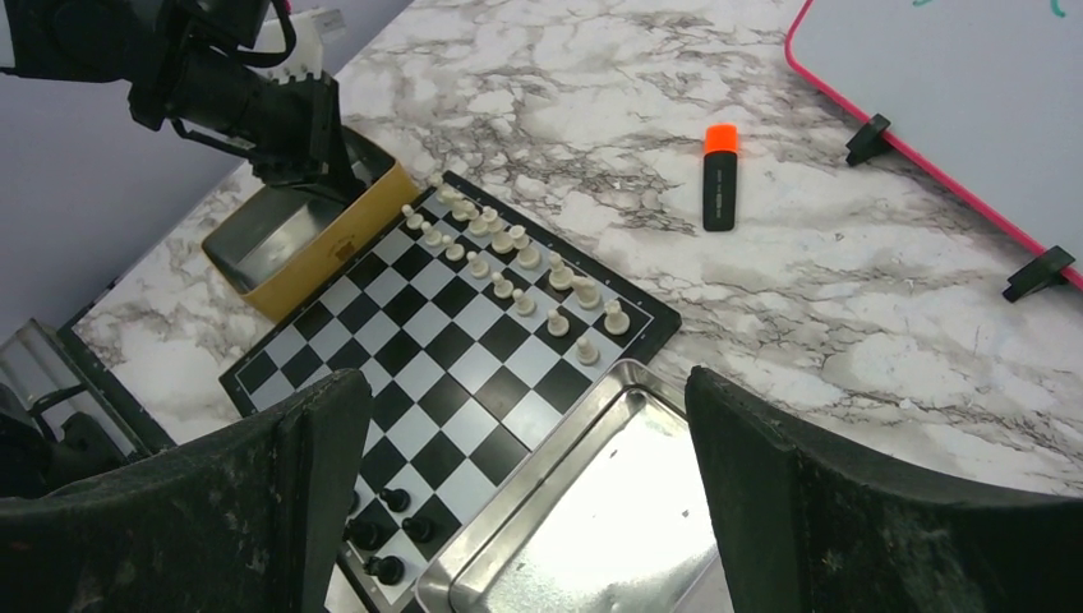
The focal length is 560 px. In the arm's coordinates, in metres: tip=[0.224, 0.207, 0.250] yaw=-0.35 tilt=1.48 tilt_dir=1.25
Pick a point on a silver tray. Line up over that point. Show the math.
Silver tray: at (588, 539)
Going straight down, the gripper lands at: (636, 551)
Gap right in the image ≈ -0.030 m
Gap up in the image ≈ 0.008 m
Image right, in the arm's axes = (cos(yaw), sin(yaw)) = (cos(-0.35), sin(-0.35)) = (0.939, -0.343)
Image up, in the arm's axes = (-sin(yaw), cos(yaw)) = (0.343, 0.939)
Move = gap right × image right + gap up × image up = -0.030 × (0.939, -0.343) + 0.008 × (0.343, 0.939) = (-0.025, 0.018) m
New position = tip + move = (0.224, 0.207) + (-0.025, 0.018) = (0.199, 0.225) m
Length of the move = √((-0.025)² + 0.018²) = 0.031 m
Lined up before the move (within 0.02 m)? 0.031 ≥ 0.02, so no
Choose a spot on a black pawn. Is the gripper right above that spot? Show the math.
Black pawn: at (396, 498)
Going straight down, the gripper lands at: (636, 551)
Gap right in the image ≈ -0.155 m
Gap up in the image ≈ 0.037 m
Image right, in the arm's axes = (cos(yaw), sin(yaw)) = (cos(-0.35), sin(-0.35)) = (0.939, -0.343)
Image up, in the arm's axes = (-sin(yaw), cos(yaw)) = (0.343, 0.939)
Move = gap right × image right + gap up × image up = -0.155 × (0.939, -0.343) + 0.037 × (0.343, 0.939) = (-0.133, 0.088) m
New position = tip + move = (0.224, 0.207) + (-0.133, 0.088) = (0.091, 0.295) m
Length of the move = √((-0.133)² + 0.088²) = 0.159 m
Lined up (within 0.02 m)? 0.159 ≥ 0.02, so no
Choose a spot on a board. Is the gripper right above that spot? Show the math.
Board: at (479, 382)
Going straight down, the gripper lands at: (636, 551)
Gap right in the image ≈ -0.102 m
Gap up in the image ≈ 0.118 m
Image right, in the arm's axes = (cos(yaw), sin(yaw)) = (cos(-0.35), sin(-0.35)) = (0.939, -0.343)
Image up, in the arm's axes = (-sin(yaw), cos(yaw)) = (0.343, 0.939)
Move = gap right × image right + gap up × image up = -0.102 × (0.939, -0.343) + 0.118 × (0.343, 0.939) = (-0.055, 0.146) m
New position = tip + move = (0.224, 0.207) + (-0.055, 0.146) = (0.169, 0.353) m
Length of the move = √((-0.055)² + 0.146²) = 0.156 m
Lined up (within 0.02 m)? 0.156 ≥ 0.02, so no
